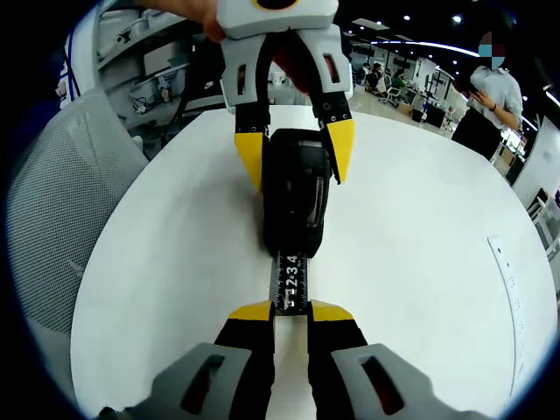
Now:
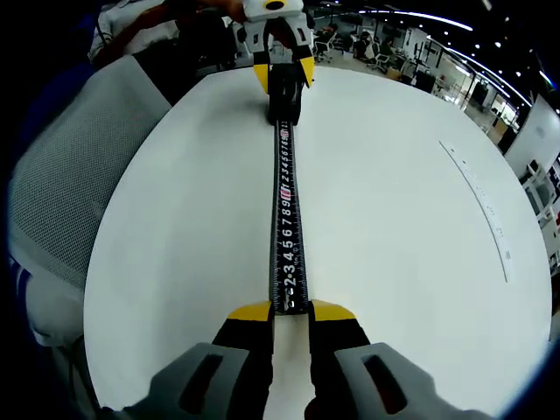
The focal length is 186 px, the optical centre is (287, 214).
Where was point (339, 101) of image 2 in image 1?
[374, 183]
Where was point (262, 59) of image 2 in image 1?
[253, 120]
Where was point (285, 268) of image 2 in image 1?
moved
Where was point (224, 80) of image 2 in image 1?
[222, 122]
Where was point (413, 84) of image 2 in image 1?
[424, 119]
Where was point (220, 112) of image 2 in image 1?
[196, 196]
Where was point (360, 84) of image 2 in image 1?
[393, 141]
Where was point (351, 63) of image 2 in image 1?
[362, 97]
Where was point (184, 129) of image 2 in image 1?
[147, 222]
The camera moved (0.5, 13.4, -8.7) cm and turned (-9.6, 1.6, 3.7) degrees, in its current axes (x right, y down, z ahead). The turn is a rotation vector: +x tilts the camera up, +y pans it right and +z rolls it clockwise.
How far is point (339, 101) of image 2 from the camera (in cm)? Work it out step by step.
In image 1: (374, 183)
Lens distortion: too large to triangulate
Depth ~ 30.6 cm
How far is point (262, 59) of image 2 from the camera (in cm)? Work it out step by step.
In image 1: (253, 120)
Lens distortion: too large to triangulate
Depth ~ 18.9 cm
